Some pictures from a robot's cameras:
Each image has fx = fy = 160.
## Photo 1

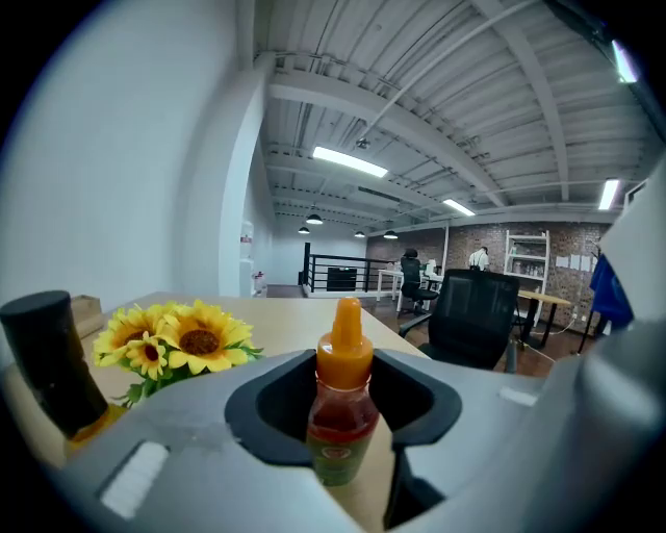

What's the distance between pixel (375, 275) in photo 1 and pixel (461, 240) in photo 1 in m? 2.90 m
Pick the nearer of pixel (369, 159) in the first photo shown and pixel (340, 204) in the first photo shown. pixel (369, 159) in the first photo shown
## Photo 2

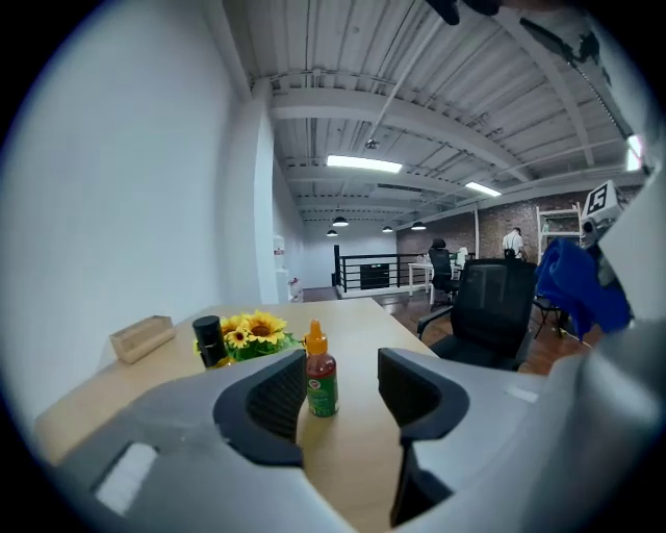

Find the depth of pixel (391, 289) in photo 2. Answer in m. 3.82 m
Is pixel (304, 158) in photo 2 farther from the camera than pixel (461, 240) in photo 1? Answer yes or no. no
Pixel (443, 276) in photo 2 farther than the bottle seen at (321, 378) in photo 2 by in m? 2.10 m
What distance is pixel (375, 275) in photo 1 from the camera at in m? 4.53 m
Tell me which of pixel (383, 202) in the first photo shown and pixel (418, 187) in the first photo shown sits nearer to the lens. pixel (418, 187) in the first photo shown
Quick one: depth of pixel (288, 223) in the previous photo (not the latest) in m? 4.78 m
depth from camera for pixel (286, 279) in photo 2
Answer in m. 1.97 m
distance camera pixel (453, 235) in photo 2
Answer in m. 4.43 m
